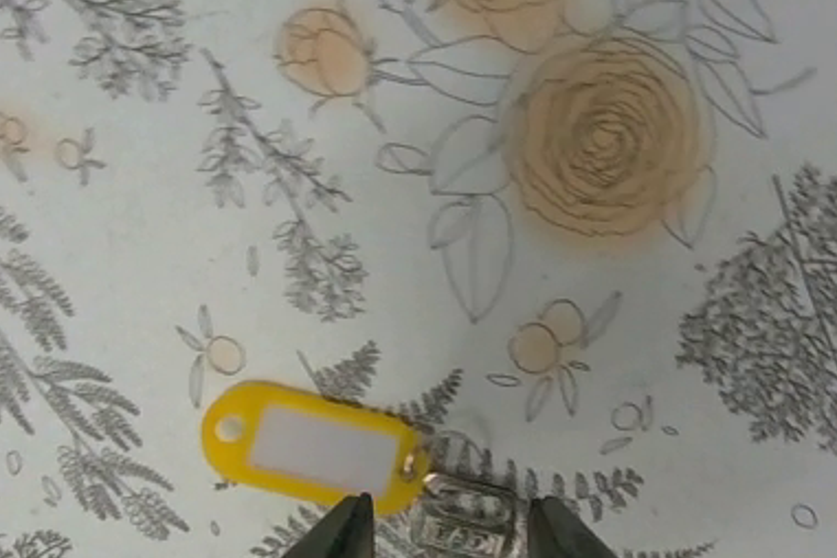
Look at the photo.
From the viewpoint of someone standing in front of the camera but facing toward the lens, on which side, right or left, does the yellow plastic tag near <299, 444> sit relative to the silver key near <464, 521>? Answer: Right
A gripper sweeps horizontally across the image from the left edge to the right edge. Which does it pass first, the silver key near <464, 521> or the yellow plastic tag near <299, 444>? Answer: The yellow plastic tag
